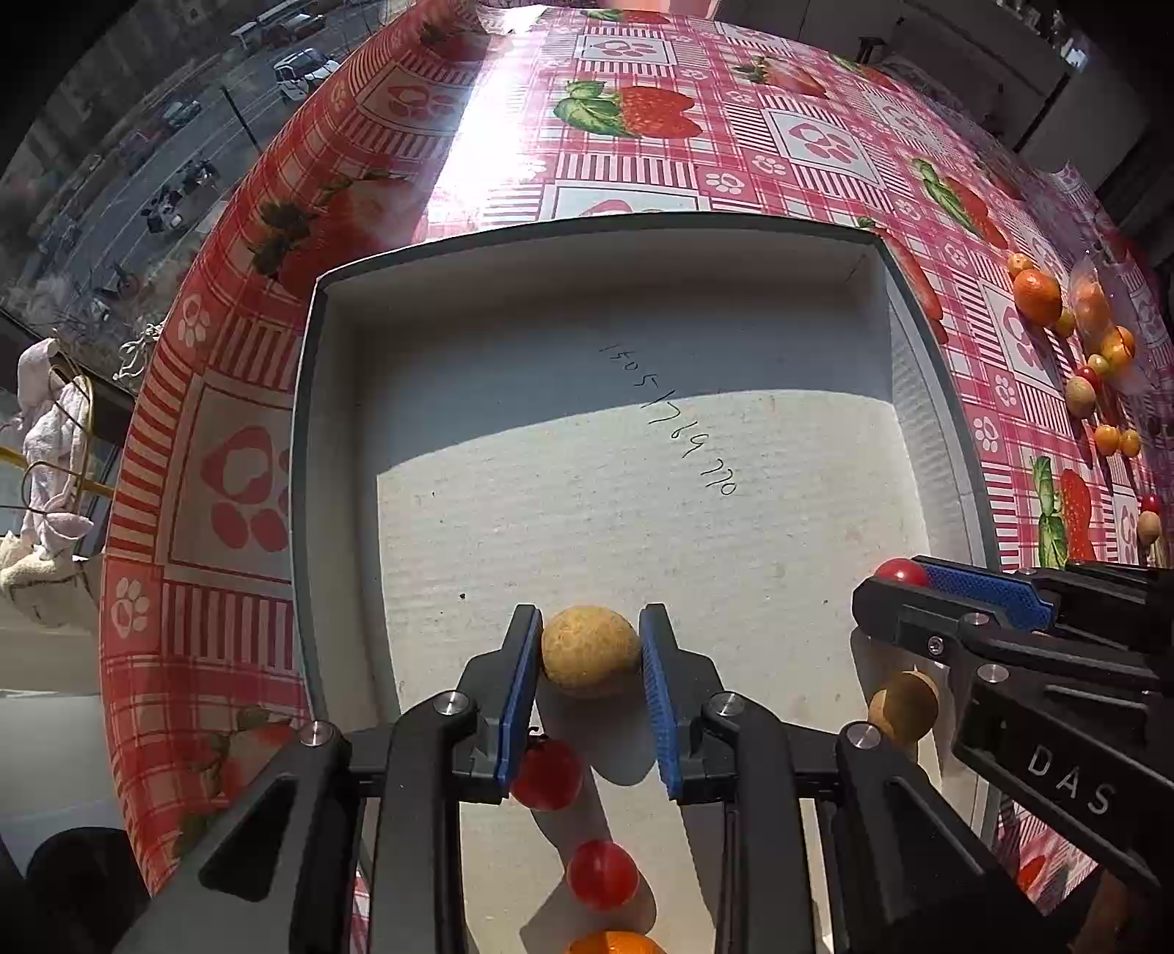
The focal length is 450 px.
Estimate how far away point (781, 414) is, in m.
0.144
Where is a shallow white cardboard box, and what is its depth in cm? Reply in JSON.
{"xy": [588, 309], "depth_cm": 15.0}
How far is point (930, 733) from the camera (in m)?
0.122
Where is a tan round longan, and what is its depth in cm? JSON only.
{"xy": [591, 650], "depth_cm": 10.5}
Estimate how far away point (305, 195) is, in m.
0.137
